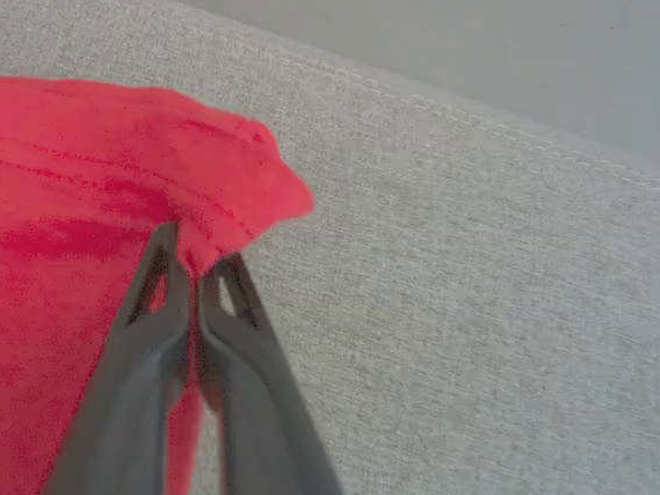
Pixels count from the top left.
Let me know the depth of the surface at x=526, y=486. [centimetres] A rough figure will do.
The depth is 22 centimetres.
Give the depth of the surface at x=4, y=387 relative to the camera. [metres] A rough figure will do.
Around 0.16 metres.
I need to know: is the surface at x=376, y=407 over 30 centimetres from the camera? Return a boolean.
false
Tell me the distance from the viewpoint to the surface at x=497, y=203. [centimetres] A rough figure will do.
Close to 24 centimetres.
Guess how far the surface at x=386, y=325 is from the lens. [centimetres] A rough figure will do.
About 21 centimetres from the camera.
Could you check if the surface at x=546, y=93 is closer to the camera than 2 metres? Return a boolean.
true
